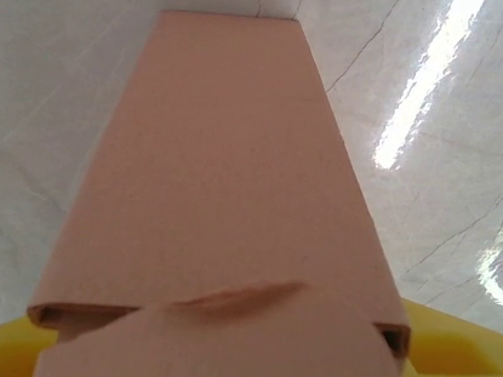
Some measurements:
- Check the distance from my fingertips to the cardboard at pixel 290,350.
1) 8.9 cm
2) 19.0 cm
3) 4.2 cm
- 3
